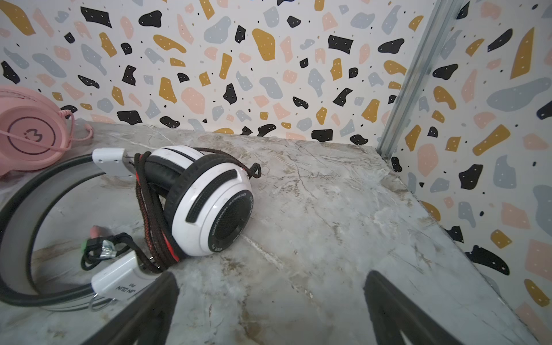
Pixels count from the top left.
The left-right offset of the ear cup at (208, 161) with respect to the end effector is 0.06 meters to the left.
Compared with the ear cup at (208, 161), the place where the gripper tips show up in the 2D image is lower.
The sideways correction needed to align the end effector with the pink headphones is 0.35 meters to the left.
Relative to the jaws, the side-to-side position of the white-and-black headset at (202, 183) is 0.06 meters to the left.
